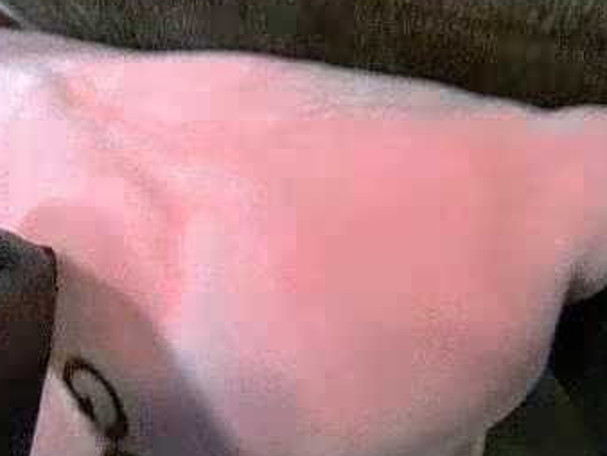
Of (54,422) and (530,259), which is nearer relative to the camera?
(530,259)

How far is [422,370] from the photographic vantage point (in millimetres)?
84

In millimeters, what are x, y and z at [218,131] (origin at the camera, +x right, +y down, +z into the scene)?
(-12, -14, 103)

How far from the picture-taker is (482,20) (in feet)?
0.343

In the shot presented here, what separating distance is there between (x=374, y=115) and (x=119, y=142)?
0.130ft

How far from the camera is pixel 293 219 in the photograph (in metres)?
0.090

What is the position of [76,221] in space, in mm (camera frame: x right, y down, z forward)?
(-33, -1, 104)

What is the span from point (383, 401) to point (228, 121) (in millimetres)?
44

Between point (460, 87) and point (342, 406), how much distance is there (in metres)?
0.058

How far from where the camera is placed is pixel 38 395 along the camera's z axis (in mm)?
95

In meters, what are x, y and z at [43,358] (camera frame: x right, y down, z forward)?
(-0.035, 0.018, 0.097)

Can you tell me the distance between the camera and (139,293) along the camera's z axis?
0.314 feet

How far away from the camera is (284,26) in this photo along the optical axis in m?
0.129

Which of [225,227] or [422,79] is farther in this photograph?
[422,79]

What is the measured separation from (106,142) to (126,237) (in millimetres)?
19

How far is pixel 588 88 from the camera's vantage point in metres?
0.108

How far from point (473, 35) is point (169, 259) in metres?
0.055

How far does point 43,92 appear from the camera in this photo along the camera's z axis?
0.119 metres

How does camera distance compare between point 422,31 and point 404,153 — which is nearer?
point 404,153

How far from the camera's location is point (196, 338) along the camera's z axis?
0.304 ft
